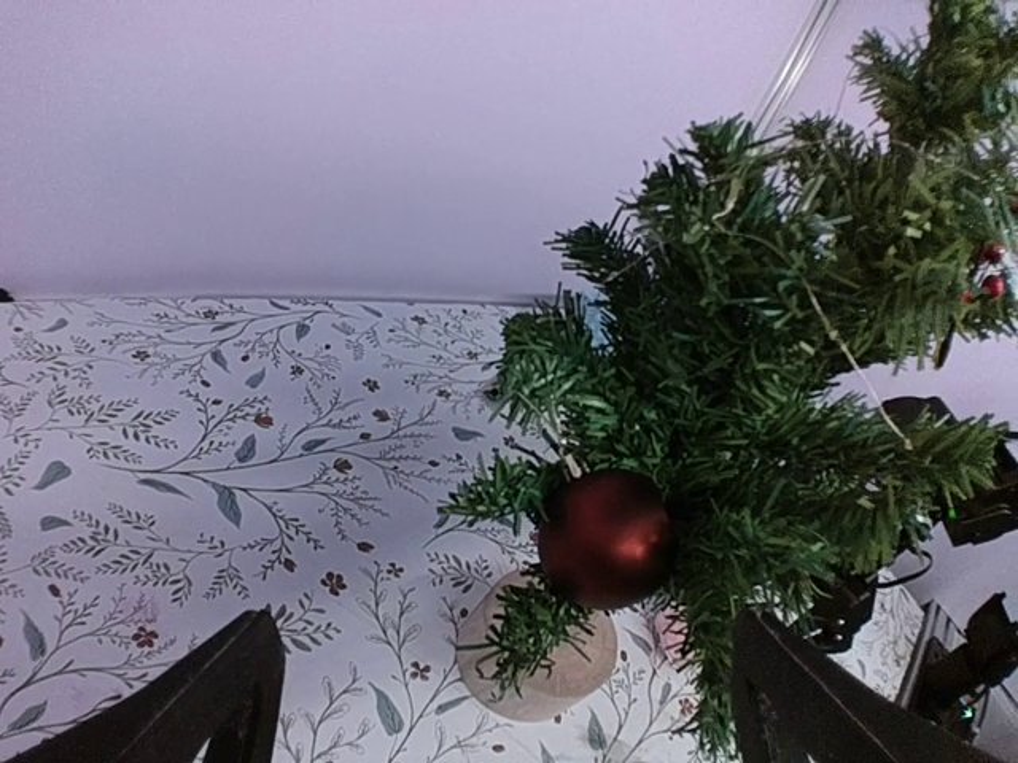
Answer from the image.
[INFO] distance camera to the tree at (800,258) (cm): 13.2
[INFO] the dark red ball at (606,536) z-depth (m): 0.157
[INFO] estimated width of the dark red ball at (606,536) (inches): 1.7
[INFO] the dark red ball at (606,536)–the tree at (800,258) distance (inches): 3.9
